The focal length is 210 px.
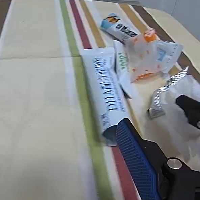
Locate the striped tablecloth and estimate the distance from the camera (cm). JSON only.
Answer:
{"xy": [20, 71], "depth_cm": 21.9}

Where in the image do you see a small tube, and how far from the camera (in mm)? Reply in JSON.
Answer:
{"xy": [118, 28], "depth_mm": 290}

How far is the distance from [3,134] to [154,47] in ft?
0.581

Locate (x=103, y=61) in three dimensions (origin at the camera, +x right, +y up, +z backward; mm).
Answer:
(5, 43, -230)

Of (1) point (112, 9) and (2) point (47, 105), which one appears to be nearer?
(2) point (47, 105)

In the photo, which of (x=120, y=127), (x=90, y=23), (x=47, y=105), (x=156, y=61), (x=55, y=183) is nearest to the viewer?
(x=120, y=127)

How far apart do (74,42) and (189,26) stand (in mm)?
584

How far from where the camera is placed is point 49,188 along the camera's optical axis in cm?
14.4

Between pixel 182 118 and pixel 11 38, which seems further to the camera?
pixel 11 38

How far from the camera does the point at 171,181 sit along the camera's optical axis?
0.259ft

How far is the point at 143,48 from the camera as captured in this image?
0.763 feet

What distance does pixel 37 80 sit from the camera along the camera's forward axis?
21.5 centimetres

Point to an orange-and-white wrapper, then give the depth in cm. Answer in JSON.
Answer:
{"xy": [144, 62], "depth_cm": 23.9}

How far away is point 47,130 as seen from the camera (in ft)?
0.584

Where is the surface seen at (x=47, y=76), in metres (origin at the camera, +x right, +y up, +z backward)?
(-0.058, 0.026, -0.222)

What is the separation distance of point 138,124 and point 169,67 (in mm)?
95

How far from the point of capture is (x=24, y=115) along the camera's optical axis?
0.182m

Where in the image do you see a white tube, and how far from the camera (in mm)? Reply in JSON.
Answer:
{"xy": [105, 87], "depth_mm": 192}

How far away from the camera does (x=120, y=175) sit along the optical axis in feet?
0.540

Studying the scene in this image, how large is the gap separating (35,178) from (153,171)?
100mm

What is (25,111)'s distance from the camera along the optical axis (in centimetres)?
18.6

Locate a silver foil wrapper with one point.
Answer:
[161,94]
